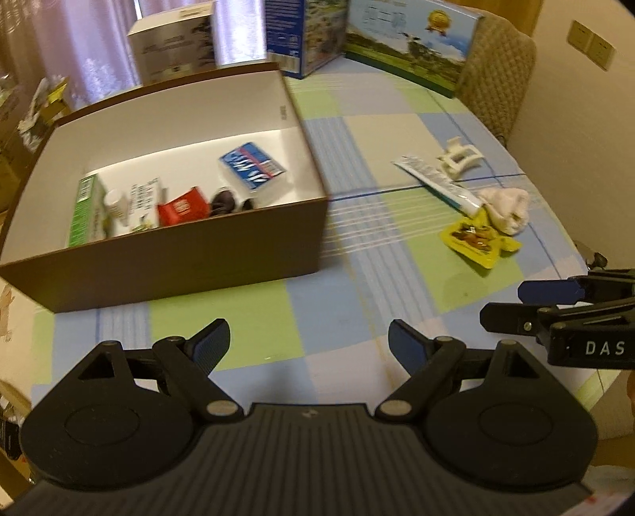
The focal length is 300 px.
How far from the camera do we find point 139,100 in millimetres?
290

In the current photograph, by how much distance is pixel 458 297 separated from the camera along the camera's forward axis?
0.28 metres

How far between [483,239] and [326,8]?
479mm

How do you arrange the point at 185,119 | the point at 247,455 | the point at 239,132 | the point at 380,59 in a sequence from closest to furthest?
1. the point at 247,455
2. the point at 185,119
3. the point at 239,132
4. the point at 380,59

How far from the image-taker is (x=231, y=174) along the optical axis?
31.8cm

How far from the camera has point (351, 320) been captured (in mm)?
264

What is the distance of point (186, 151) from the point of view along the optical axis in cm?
37.2

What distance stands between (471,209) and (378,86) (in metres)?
0.32

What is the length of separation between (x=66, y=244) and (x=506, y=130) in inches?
45.83

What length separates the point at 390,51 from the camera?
1.596 ft

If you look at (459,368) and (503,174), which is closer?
(459,368)

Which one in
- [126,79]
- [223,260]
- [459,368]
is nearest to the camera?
[459,368]

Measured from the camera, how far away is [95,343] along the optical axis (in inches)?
9.18

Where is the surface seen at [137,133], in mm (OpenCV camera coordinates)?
(-233, -160, 331)

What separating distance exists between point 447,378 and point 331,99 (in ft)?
1.58

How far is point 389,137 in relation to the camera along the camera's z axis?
0.41 m

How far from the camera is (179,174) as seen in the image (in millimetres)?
350

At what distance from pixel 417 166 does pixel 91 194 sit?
16.07 inches

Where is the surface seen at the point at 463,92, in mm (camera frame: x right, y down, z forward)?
(411, -425, 629)

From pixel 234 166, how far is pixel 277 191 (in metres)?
0.06

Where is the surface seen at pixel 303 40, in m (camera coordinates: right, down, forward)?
(-0.010, -0.368, 0.421)

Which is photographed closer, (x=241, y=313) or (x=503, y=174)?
(x=241, y=313)

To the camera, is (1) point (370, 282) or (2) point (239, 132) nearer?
(1) point (370, 282)
